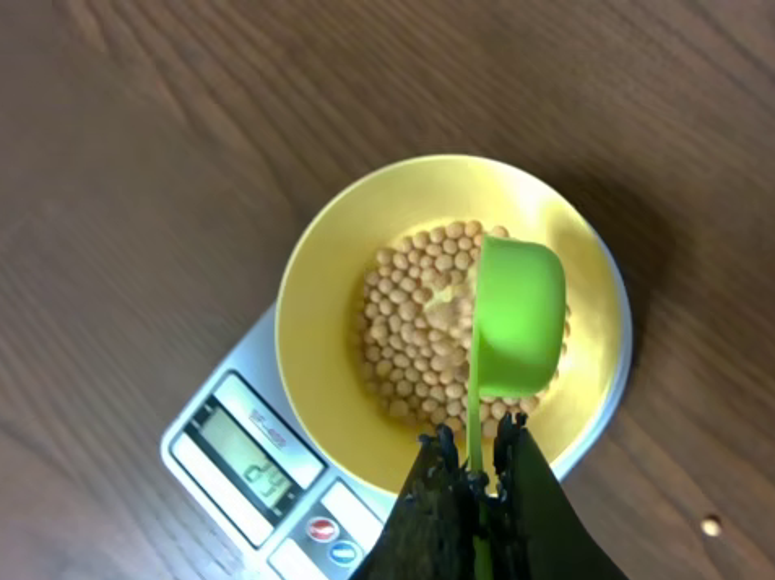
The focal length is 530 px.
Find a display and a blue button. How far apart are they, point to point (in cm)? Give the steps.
Display: pixel (267, 481), depth ≈ 24.5 cm
Blue button: pixel (343, 553), depth ≈ 23.6 cm
Difference in the image plane ≈ 4.8 cm
Depth difference = 24.5 - 23.6 = 0.9 cm
Total distance = √(difference in the image plane² + depth difference²) = √(4.8² + 0.9²) = 4.9 cm
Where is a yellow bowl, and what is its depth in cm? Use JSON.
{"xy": [426, 192], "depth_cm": 20.5}
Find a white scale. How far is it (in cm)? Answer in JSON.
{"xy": [296, 512], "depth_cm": 24.2}
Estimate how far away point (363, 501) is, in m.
0.235
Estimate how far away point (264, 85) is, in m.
0.297
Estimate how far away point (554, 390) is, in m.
0.211
